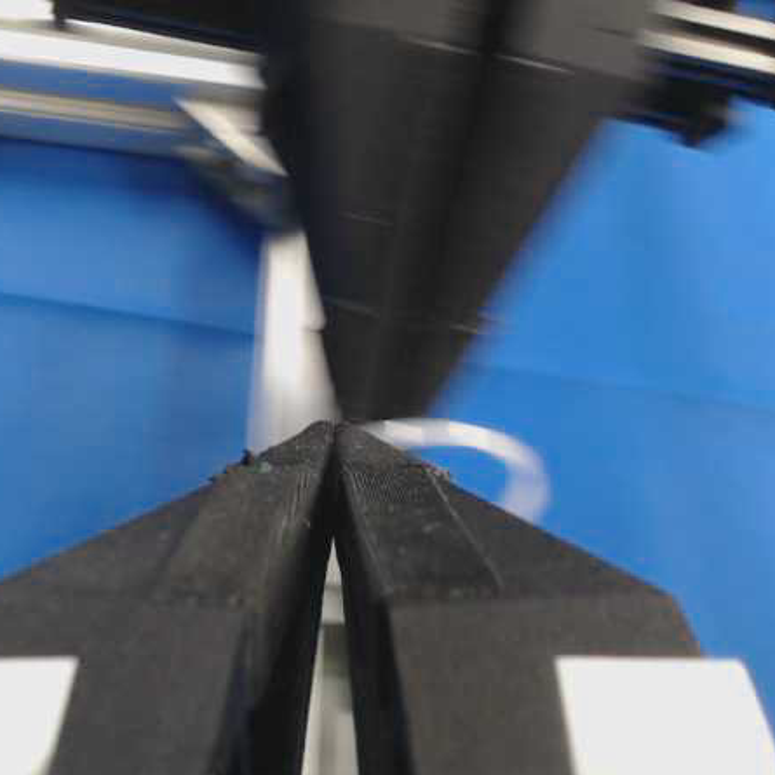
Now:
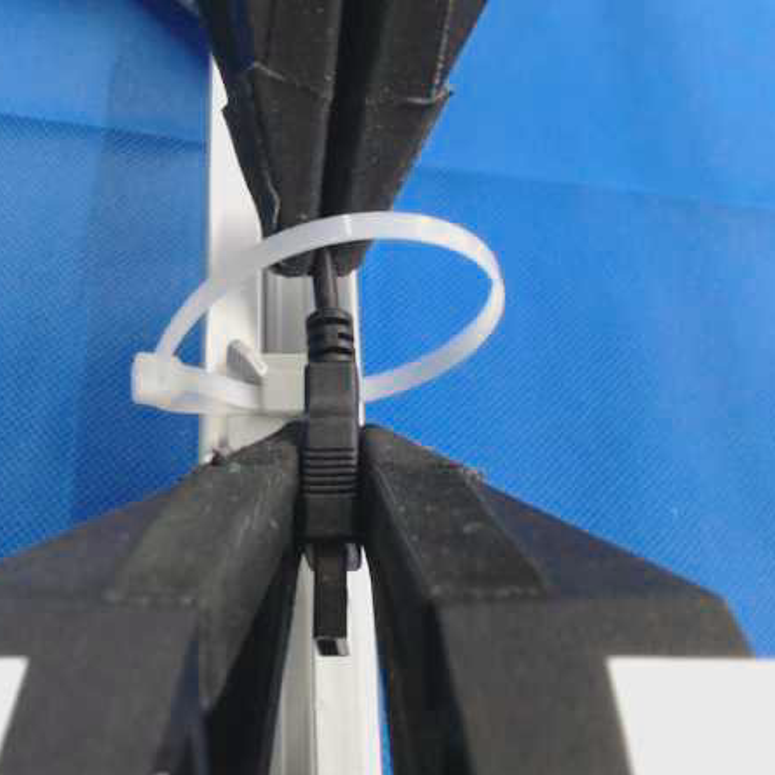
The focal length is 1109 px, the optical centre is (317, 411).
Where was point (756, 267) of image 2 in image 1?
[749, 455]
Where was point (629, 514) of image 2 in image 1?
hidden
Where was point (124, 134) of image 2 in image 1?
[193, 325]
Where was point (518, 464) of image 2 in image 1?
hidden
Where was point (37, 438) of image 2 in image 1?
hidden
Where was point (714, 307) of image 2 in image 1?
[713, 490]
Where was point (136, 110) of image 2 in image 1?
[204, 304]
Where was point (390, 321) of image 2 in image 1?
hidden
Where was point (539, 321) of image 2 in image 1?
[556, 499]
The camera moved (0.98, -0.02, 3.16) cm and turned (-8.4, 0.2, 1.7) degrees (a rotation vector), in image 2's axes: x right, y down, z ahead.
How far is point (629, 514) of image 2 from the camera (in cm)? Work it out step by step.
In image 1: hidden, so can't triangulate
Depth by eye ≈ 23.1 cm
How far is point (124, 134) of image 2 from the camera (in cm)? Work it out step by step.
In image 1: (193, 325)
Lens distortion: small
Without the rotation = (193, 325) rotated by (8.4, -0.2, -1.7) degrees = (181, 162)
Parallax in x = 181 - 124 = 57 px
Pixels from centre = 181 - 317 = -136 px
Depth = (focal length · move right - pixels from centre · move ahead) / parallax = (1109 · 0.98 - (-136) · 3.16) / 57 = (1086.82 - (-429.76)) / 57 = 1516.58 / 57 = 26.6 cm
